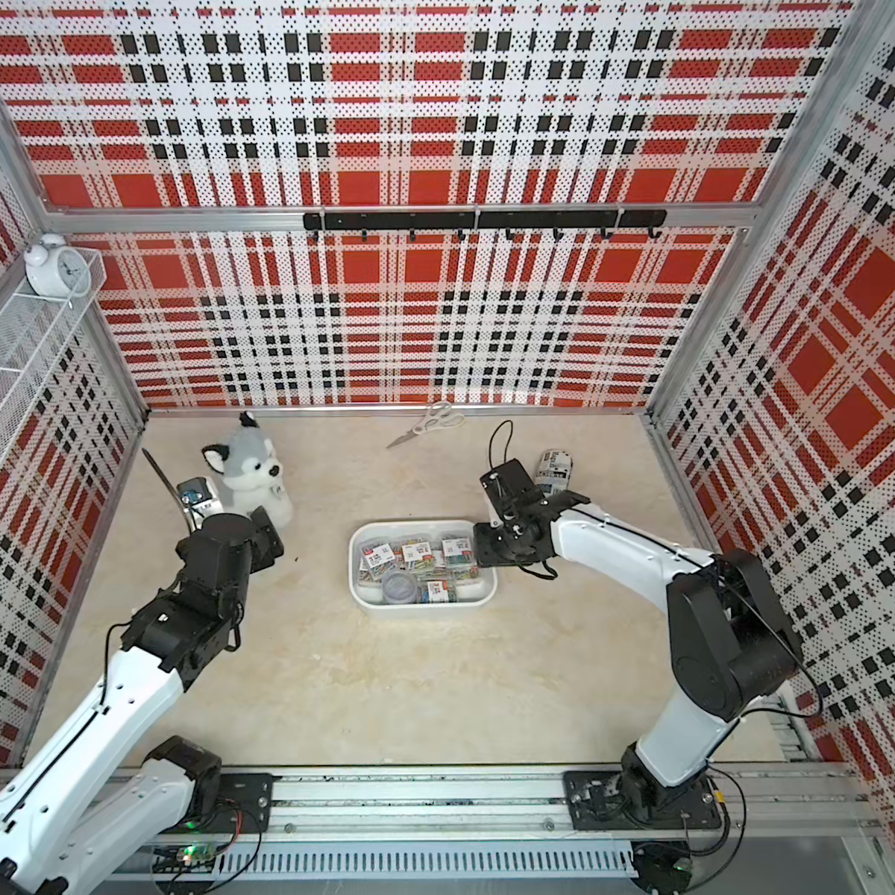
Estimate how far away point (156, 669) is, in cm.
50.5
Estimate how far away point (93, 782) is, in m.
0.452
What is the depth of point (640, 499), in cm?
108.7
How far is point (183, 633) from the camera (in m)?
0.534
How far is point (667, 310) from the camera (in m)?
1.089
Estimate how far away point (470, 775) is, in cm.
78.2
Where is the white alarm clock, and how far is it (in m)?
(53, 269), 0.811 m
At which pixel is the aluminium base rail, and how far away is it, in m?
(422, 828), 0.741 m
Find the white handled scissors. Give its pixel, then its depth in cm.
(439, 414), 122.6 cm
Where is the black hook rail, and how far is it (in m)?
(458, 221), 0.904 m
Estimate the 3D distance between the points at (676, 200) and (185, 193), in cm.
81.8
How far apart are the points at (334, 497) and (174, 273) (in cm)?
51.7
